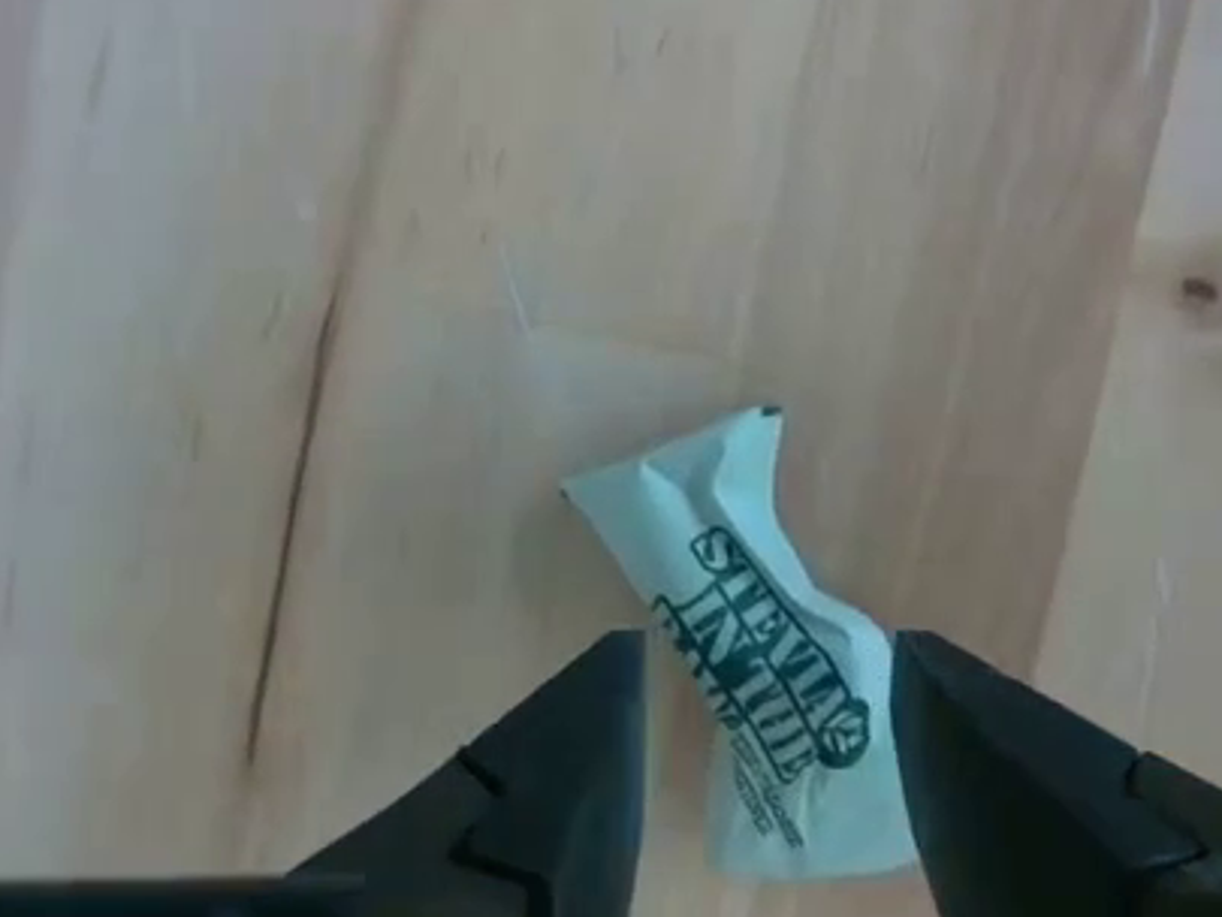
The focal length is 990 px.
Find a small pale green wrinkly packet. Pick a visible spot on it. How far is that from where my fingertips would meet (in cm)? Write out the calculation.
Where the fingertips would meet: pixel (794, 684), depth ≈ 10.9 cm
Small pale green wrinkly packet: pixel (786, 656), depth ≈ 11.5 cm
Forward = object depth - fingertip depth = 11.5 - 10.9 = 0.6 cm
Right of the fingertips ≈ 0.0 cm
Down from the fingertips ≈ -0.2 cm
Distance = √(forward² + right² + down²) = √(0.6² + 0.0² + (-0.2)²) = 0.6 cm
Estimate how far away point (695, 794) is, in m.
0.122
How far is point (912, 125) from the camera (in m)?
0.116
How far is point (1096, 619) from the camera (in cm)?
12.1
